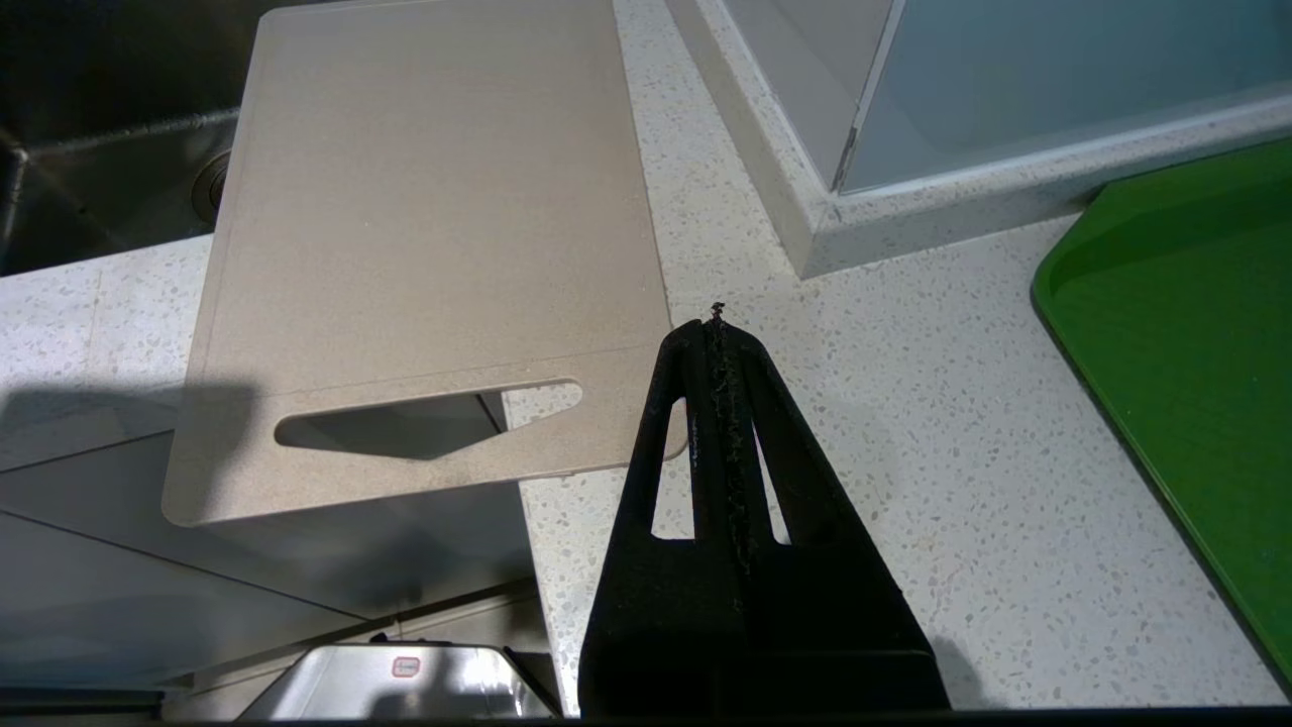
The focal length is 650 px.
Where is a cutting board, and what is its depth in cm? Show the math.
Position in the image: (424, 233)
Endpoints: (207, 271), (650, 211)
Apparent size = √((650 - 207)² + (271 - 211)²) = 447 px
Real size ≈ 25.0 cm
Depth = focal length × real size / apparent size = 650 × 25.0 / 447 = 36.4 cm
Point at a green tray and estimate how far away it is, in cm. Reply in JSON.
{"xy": [1191, 332], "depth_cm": 33.4}
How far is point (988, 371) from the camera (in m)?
0.33
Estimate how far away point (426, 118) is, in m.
0.41
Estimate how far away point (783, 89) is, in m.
0.34
